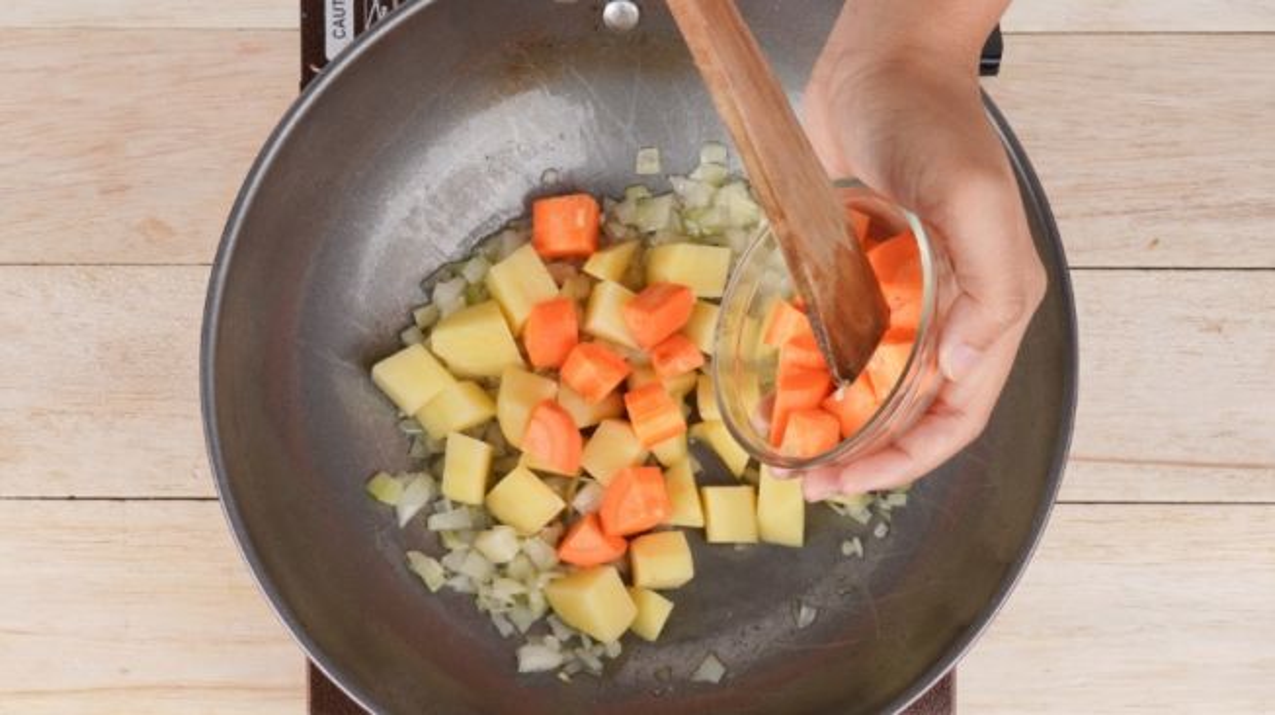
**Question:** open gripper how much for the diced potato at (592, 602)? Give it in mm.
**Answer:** 22 mm

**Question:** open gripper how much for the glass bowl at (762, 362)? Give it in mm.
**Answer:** 84 mm

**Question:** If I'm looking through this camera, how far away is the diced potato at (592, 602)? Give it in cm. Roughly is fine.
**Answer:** 68 cm

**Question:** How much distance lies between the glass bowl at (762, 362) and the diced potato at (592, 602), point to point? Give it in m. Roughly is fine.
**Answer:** 0.10 m

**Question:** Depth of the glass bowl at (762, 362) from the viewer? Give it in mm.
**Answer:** 646 mm

